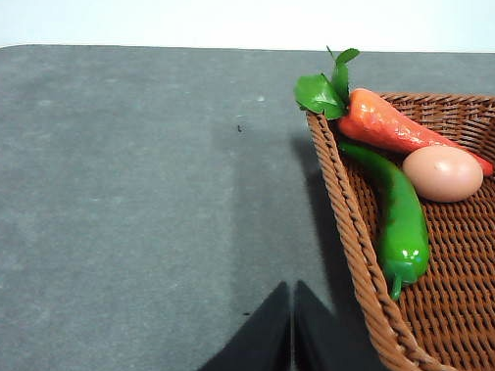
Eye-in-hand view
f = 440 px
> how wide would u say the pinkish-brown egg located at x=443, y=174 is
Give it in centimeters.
5.9 cm
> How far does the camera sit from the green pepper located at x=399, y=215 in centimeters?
28.3 cm
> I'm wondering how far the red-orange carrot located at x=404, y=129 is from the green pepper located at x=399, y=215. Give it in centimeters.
10.4 cm
